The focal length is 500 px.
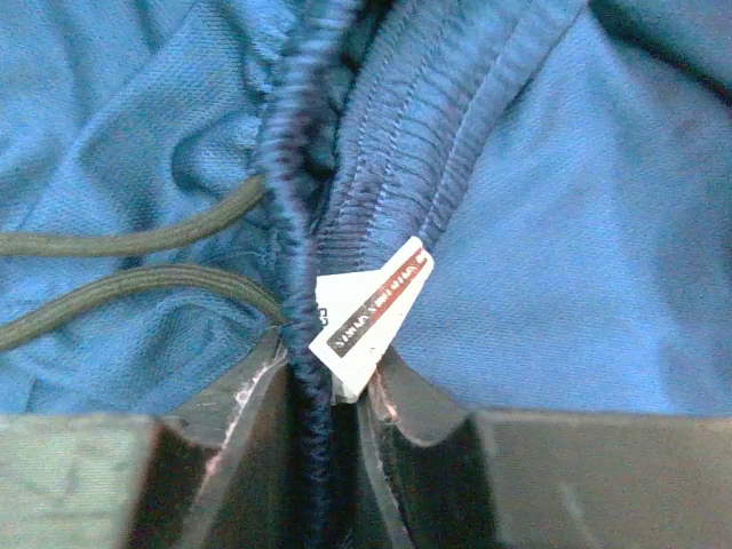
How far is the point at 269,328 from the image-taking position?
0.439 ft

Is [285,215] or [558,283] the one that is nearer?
[285,215]

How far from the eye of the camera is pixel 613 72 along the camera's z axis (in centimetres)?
14.7

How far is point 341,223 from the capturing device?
128mm

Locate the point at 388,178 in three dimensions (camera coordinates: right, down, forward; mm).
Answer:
(6, -25, 131)

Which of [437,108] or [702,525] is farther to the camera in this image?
[437,108]

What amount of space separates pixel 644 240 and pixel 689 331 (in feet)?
0.102

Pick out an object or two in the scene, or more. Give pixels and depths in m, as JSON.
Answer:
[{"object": "white label", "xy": [370, 310], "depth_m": 0.108}, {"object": "drawstring", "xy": [71, 247], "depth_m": 0.133}]

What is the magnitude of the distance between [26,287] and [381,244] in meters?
0.110

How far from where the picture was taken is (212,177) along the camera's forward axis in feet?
0.459

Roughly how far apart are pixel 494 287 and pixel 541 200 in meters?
0.029

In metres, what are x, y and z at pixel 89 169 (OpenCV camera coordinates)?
(-0.078, -0.030, 0.134)

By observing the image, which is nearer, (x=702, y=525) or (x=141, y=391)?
(x=702, y=525)

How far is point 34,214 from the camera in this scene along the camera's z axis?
0.134 meters

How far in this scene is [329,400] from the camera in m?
0.104

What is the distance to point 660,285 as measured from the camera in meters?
0.153

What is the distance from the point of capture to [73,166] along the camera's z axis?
0.435 feet

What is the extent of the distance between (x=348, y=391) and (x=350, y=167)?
5.9 cm
